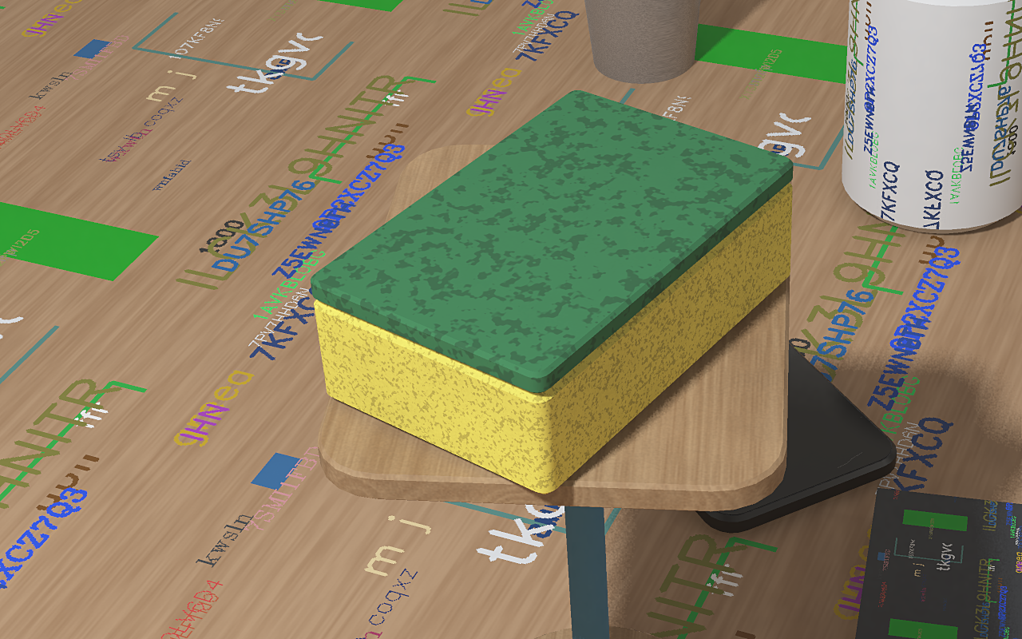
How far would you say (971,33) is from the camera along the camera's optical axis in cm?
76.2

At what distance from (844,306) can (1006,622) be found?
0.195 metres

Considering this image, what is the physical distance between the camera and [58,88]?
3.200ft

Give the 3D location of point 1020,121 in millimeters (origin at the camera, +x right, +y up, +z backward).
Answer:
(207, 81, -796)

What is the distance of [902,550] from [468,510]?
0.506ft

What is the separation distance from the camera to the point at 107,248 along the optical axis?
855 millimetres

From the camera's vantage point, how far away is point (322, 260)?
2.744 ft

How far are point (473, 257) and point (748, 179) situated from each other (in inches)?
2.91

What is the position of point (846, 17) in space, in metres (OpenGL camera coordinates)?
(0.169, 0.152, -0.984)

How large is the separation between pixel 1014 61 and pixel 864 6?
0.063 meters

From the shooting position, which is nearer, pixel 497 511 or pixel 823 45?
pixel 497 511

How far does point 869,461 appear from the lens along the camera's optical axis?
697 mm

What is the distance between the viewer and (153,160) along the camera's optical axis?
0.912 meters

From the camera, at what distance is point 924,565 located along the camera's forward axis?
0.645m

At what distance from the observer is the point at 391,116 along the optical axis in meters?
0.933

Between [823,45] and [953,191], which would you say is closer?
[953,191]

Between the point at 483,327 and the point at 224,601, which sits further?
the point at 224,601

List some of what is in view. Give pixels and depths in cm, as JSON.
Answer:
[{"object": "sponge", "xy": [555, 285], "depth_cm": 45.6}]
